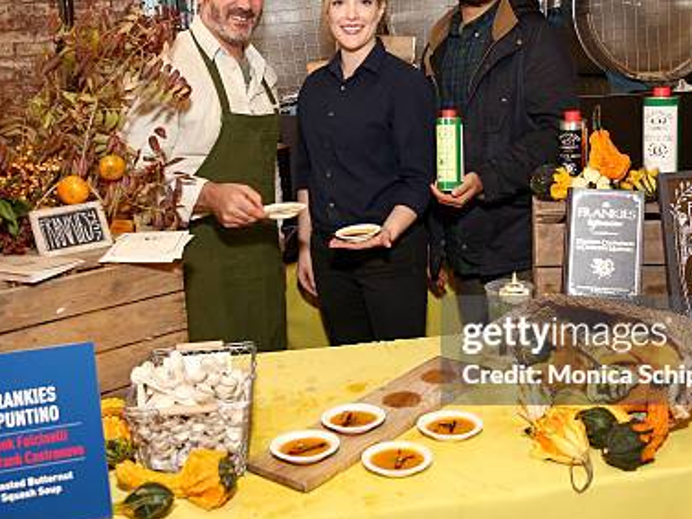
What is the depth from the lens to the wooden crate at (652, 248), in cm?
188.0
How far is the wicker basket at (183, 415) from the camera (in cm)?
134.1
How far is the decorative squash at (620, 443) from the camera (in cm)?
133.5
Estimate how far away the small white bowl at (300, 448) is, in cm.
144.6
